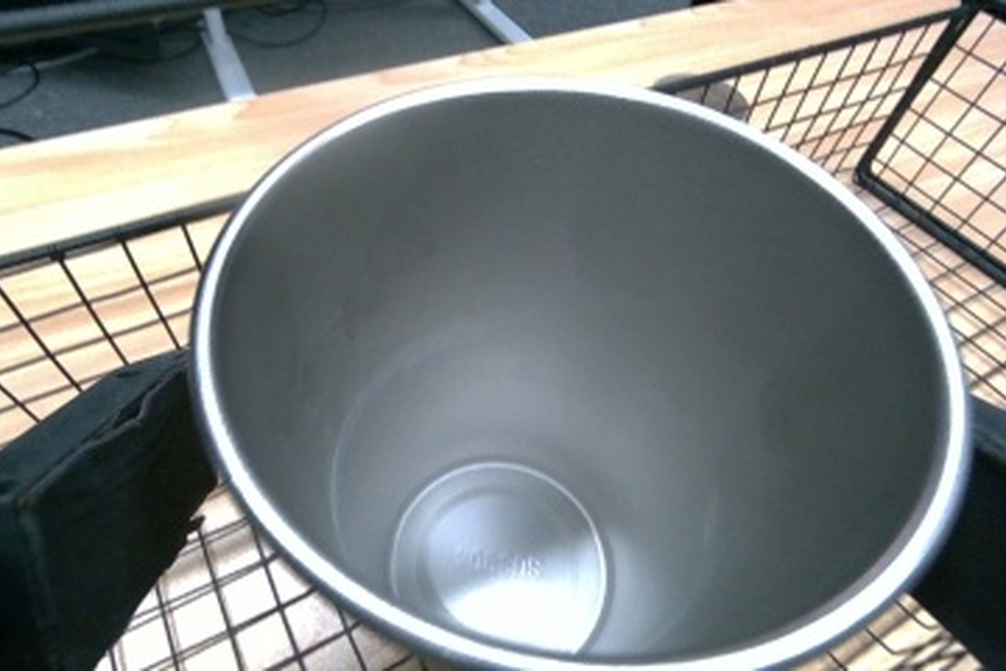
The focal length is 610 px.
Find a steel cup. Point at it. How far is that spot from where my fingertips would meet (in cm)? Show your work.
Where the fingertips would meet: pixel (498, 376), depth ≈ 11.4 cm
Steel cup: pixel (582, 367), depth ≈ 13.2 cm
Forward = object depth - fingertip depth = 13.2 - 11.4 = 1.8 cm
Right of the fingertips ≈ 2.0 cm
Down from the fingertips ≈ -0.1 cm
Straight-line distance = √(forward² + right² + down²) = √(1.8² + 2.0² + (-0.1)²) = 2.7 cm
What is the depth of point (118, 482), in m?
0.066
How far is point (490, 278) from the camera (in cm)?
12.3
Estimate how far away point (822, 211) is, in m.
0.083
